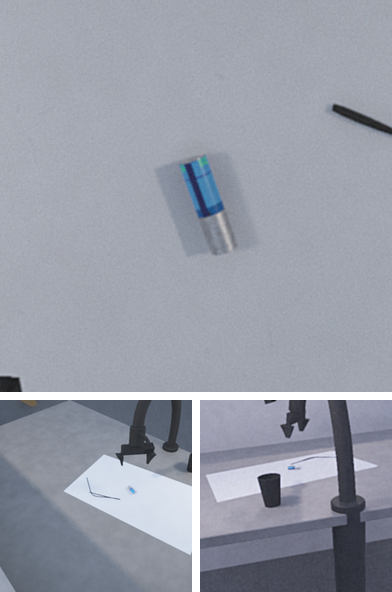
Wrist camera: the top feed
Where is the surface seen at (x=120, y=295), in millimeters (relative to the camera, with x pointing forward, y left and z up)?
(272, 41, -53)

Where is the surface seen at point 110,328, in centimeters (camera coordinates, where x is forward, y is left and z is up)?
(27.6, 4.7, -7.2)

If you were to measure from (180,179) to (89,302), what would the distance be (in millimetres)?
82

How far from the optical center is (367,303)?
0.924 ft

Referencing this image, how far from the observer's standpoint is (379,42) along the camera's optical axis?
254 millimetres

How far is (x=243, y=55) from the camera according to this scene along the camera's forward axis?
251 millimetres

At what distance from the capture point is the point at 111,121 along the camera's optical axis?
253 millimetres

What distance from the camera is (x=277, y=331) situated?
282 mm

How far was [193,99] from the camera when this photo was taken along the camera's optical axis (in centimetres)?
25.4

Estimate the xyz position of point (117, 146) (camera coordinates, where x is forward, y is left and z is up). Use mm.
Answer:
(256, 40, 25)

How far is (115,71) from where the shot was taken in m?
0.249

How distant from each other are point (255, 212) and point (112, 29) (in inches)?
4.59

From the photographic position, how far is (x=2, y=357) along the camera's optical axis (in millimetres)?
276

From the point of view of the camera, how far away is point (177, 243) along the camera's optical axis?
268mm
